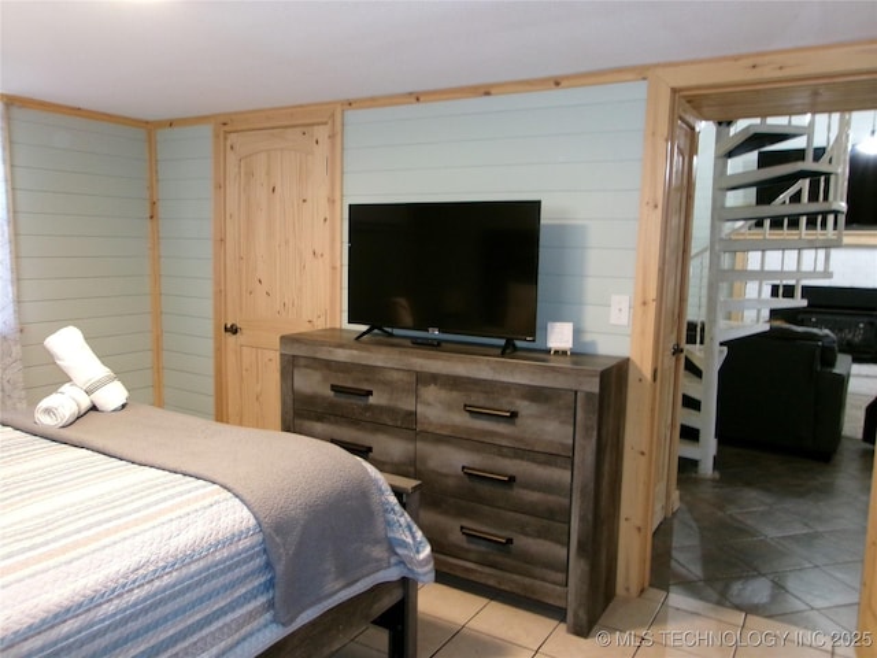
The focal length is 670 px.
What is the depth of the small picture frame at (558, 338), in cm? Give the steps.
Endpoints: (560, 321), (560, 353)
True span ≈ 13.7 cm
Span in pixels = 353 − 321 = 32 px
Depth = focal length × true span ÷ span in pixels = 670 × 13.7 ÷ 32 = 286.8 cm
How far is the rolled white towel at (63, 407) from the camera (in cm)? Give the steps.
Endpoints: (37, 423), (84, 390)
True span ≈ 19.6 cm
Span in pixels = √((84 − 37)² + (423 − 390)²) = 57 px
Depth = focal length × true span ÷ span in pixels = 670 × 19.6 ÷ 57 = 230.4 cm
